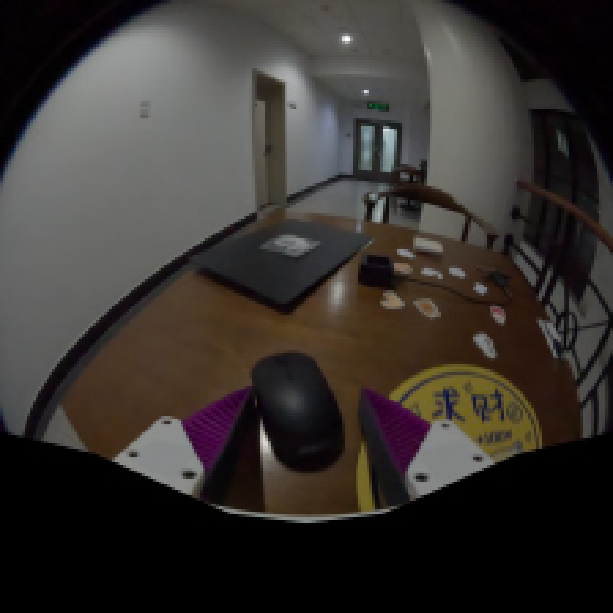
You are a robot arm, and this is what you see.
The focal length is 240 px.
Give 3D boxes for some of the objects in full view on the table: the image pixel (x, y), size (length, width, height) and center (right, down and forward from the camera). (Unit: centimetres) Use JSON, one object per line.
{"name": "black computer mouse", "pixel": [299, 414], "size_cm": [7.7, 5.1, 5.5], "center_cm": [-0.8, 8.0, 16.5]}

